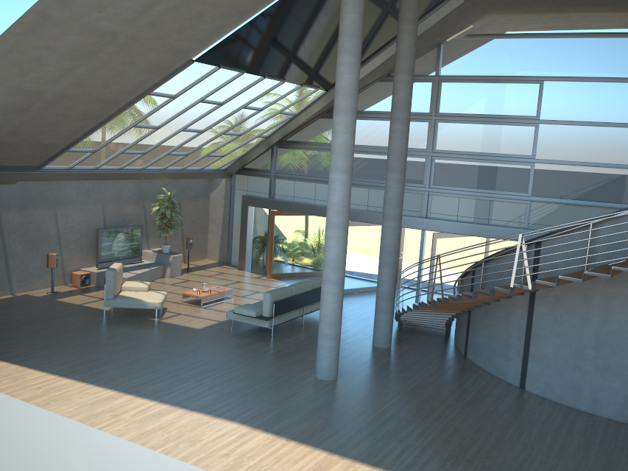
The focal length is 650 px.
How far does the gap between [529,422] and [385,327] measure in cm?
374

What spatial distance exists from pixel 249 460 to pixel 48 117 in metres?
7.40

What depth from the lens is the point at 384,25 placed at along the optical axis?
1335 cm

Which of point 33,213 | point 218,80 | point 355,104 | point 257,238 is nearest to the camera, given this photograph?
point 355,104

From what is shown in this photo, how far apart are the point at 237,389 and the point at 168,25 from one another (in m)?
5.82

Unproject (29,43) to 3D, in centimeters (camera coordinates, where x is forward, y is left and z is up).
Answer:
(928, 406, 273)

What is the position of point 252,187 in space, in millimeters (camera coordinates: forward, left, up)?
(19719, 1846, 1457)

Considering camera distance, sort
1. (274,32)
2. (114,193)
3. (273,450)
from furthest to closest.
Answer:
(114,193), (274,32), (273,450)

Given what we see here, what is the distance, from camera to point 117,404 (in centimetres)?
936

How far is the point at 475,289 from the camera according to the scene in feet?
40.7

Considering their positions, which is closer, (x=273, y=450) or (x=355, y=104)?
(x=273, y=450)

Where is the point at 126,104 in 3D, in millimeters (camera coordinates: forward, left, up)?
(12532, 3610, 2513)

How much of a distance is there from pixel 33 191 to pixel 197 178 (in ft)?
16.3

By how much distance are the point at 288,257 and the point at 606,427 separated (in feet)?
35.8

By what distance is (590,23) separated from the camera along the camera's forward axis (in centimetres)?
1528

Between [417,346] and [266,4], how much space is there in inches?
280

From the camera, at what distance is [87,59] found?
1033 cm

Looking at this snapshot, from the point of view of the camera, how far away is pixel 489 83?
50.5 ft

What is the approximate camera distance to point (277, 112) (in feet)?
53.2

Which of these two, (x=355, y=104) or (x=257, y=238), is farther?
(x=257, y=238)

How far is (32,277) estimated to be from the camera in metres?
15.5

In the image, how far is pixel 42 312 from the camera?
13813 mm
